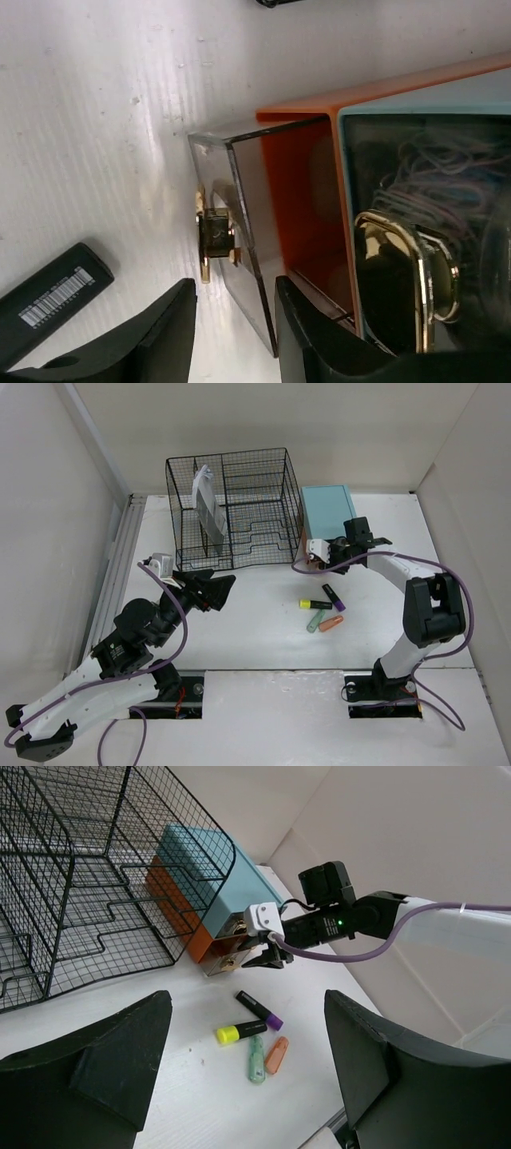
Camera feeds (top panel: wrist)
you're the gripper. is the gold handle @ (x=212, y=237) less than 9.1 mm from your fingertips? Write 1 for yes and 0 for no.
0
